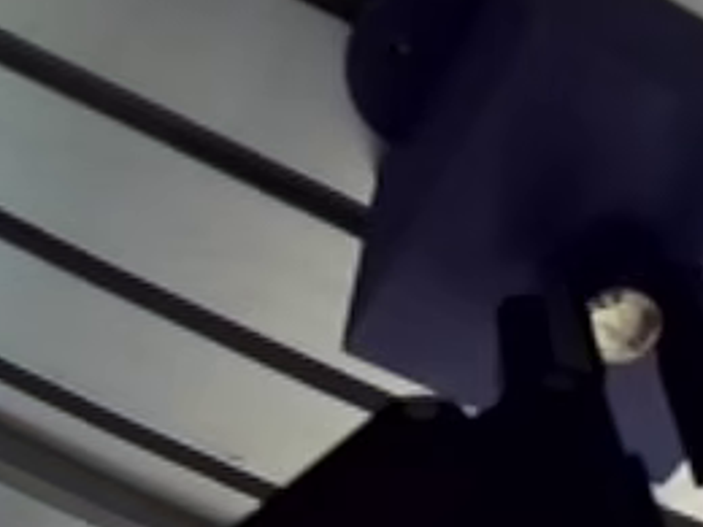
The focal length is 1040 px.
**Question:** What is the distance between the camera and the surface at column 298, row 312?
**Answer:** about 0.279m

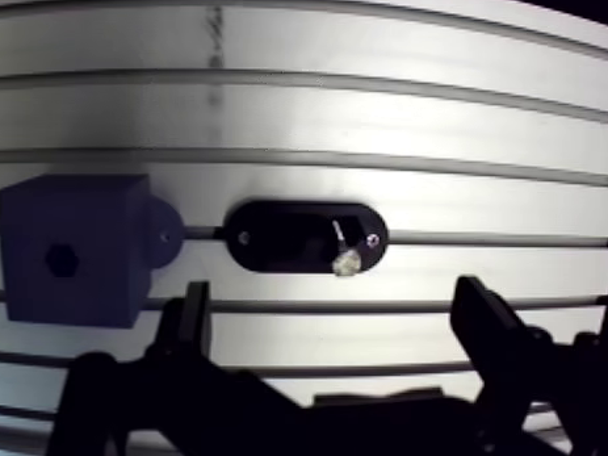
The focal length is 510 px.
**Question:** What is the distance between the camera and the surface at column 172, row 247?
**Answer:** about 0.308m

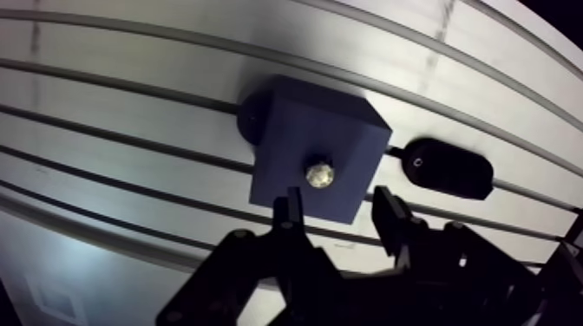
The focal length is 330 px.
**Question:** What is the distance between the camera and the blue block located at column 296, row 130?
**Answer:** about 0.197m

